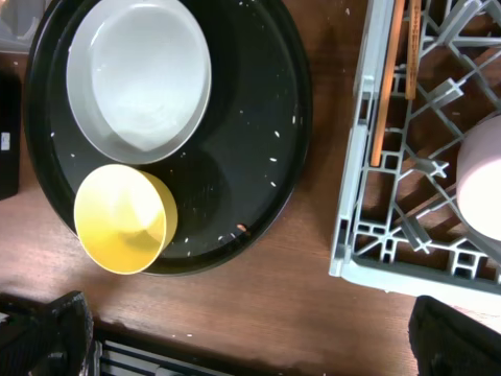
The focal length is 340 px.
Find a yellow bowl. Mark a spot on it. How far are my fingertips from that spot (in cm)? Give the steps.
Where the fingertips would meet: pixel (247, 311), depth ≈ 9.5 cm
Yellow bowl: pixel (124, 210), depth ≈ 41.5 cm
Ahead = object depth - fingertip depth = 41.5 - 9.5 = 32.0 cm
Right of the fingertips ≈ -15.2 cm
Down from the fingertips ≈ -0.6 cm
Distance = sqrt(ahead^2 + right^2 + down^2) = sqrt(32.0^2 + (-15.2)^2 + (-0.6)^2) = 35.4 cm
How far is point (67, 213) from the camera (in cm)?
43.8
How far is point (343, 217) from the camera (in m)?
0.241
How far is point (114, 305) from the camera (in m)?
0.448
